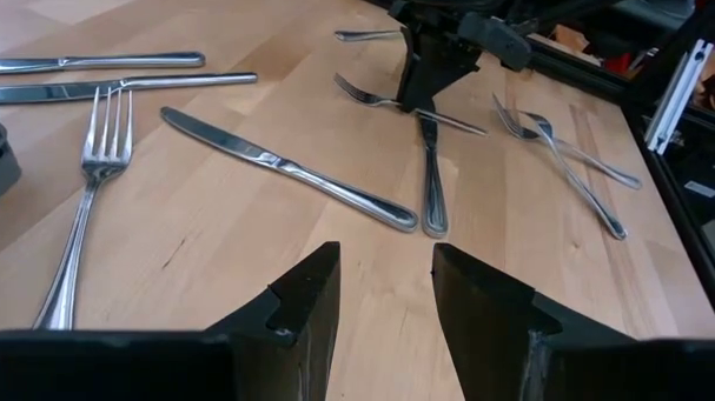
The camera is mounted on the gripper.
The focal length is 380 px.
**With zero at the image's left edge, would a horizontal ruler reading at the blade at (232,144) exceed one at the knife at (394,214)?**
no

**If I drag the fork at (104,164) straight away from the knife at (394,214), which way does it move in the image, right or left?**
left

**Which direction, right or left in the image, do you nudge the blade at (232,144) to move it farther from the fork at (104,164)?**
right

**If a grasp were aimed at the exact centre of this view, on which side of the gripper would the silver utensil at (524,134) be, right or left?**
right

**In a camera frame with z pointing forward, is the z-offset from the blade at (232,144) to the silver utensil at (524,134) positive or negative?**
positive

